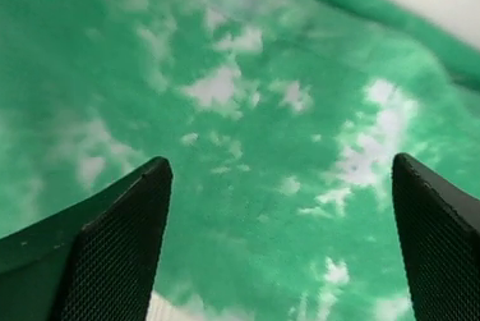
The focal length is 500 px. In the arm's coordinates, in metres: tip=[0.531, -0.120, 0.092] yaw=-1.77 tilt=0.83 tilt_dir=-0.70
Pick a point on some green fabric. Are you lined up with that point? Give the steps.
Green fabric: pixel (77, 21)
Going straight down, the gripper lands at: (192, 117)
Offset right in the picture ≈ -0.045 m
Offset up in the picture ≈ 0.042 m
Picture right, in the arm's axes = (cos(yaw), sin(yaw)) = (cos(-1.77), sin(-1.77)) = (-0.198, -0.980)
Picture up, in the arm's axes = (-sin(yaw), cos(yaw)) = (0.980, -0.198)
Move = offset right · picture right + offset up · picture up = -0.045 · (-0.198, -0.980) + 0.042 · (0.980, -0.198) = (0.050, 0.036) m
Goal = tip + move = (0.531, -0.120) + (0.050, 0.036) = (0.581, -0.084) m
Distance to move = √(0.050² + 0.036²) = 0.062 m
Lined up (within 0.02 m)? 0.062 ≥ 0.02, so no
